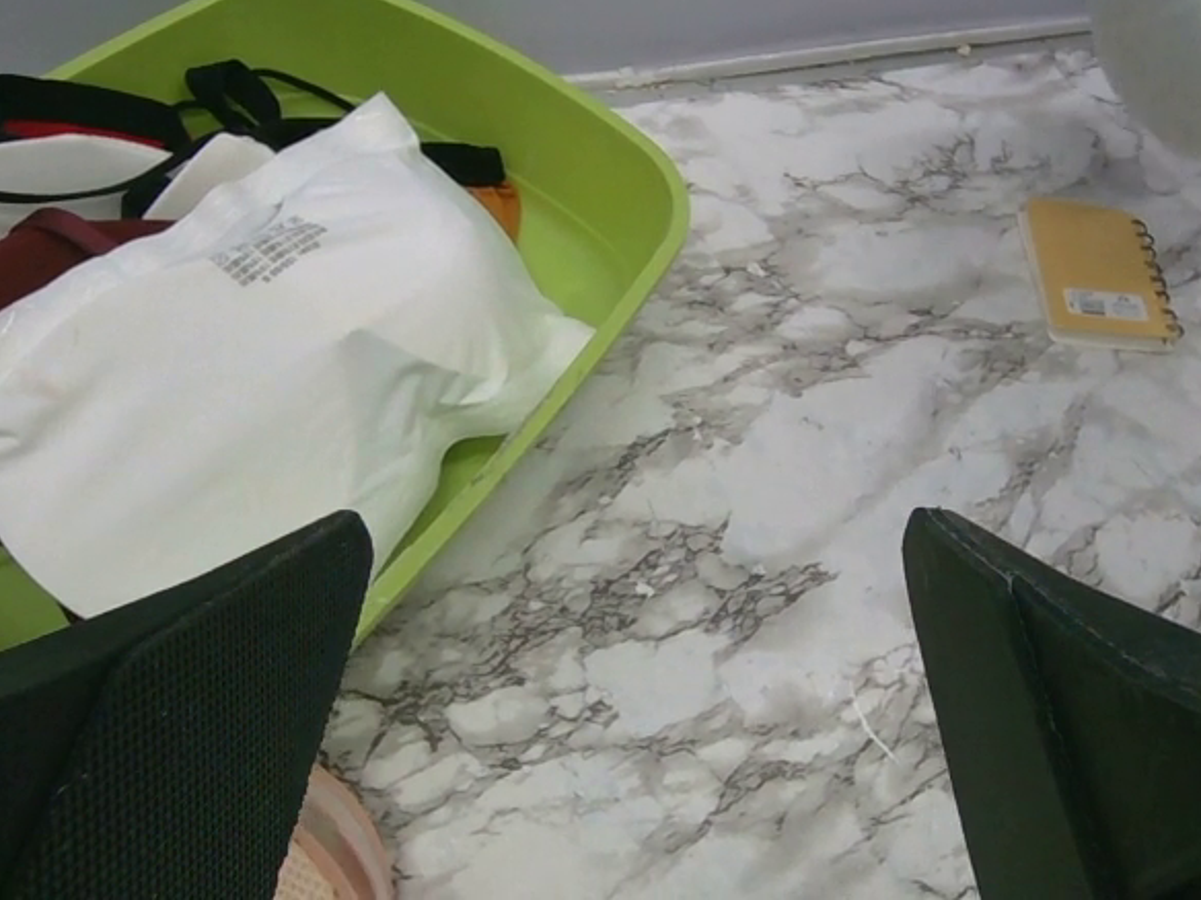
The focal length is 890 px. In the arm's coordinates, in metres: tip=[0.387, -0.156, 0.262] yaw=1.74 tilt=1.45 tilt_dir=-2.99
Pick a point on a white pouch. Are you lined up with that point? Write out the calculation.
White pouch: pixel (210, 366)
Where the gripper would land, going straight down: (552, 797)
Gap right in the picture ~ -0.138 m
Gap up in the picture ~ 0.128 m
Picture right, in the arm's axes = (cos(yaw), sin(yaw)) = (cos(1.74), sin(1.74)) = (-0.168, 0.986)
Picture up, in the arm's axes = (-sin(yaw), cos(yaw)) = (-0.986, -0.168)
Move = gap right * picture right + gap up * picture up = -0.138 * (-0.168, 0.986) + 0.128 * (-0.986, -0.168) = (-0.103, -0.158) m
Goal = tip + move = (0.387, -0.156) + (-0.103, -0.158) = (0.284, -0.314) m
Length of the move = sqrt((-0.103)**2 + (-0.158)**2) = 0.189 m
Lined up (within 0.02 m)? 0.189 >= 0.02, so no
